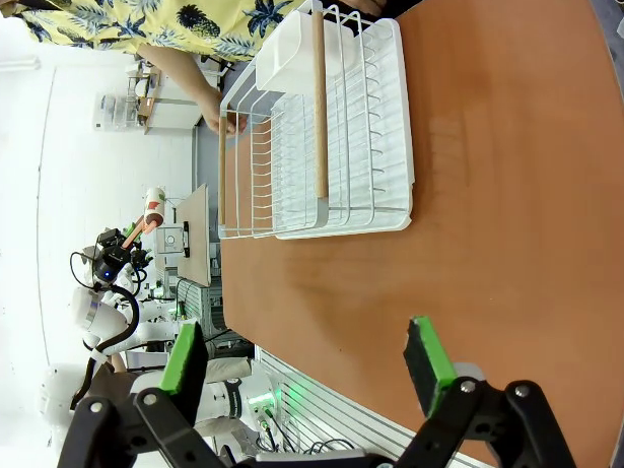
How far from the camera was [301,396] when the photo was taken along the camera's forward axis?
91.0 centimetres

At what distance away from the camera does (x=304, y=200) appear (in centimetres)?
71.7

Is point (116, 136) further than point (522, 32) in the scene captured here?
Yes

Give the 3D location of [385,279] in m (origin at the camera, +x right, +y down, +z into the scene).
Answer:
(0.104, 0.065, 0.515)

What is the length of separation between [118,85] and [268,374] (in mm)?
4114

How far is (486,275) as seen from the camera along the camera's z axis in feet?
1.204

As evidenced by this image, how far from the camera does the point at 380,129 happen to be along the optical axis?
0.519m

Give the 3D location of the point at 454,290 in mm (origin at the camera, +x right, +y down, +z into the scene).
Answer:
(166, 66, 405)

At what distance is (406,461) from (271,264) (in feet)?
2.649

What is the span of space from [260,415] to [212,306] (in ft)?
4.351

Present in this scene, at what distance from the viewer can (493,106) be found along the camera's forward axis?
13.89 inches

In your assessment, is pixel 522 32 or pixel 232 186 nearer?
pixel 522 32

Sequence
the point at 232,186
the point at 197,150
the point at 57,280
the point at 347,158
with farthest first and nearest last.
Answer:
1. the point at 197,150
2. the point at 57,280
3. the point at 232,186
4. the point at 347,158

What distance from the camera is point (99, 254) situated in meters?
0.849

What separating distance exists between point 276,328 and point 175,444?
78.7cm

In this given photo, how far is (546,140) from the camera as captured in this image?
11.83 inches

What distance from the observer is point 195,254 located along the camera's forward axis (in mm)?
2462

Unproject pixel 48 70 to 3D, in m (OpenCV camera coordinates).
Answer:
(-3.171, -1.981, 3.290)

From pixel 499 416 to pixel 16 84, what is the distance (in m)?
5.016

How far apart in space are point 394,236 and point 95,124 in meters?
4.241

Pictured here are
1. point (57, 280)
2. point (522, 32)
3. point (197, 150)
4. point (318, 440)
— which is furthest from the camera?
point (197, 150)

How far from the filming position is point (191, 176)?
13.892ft
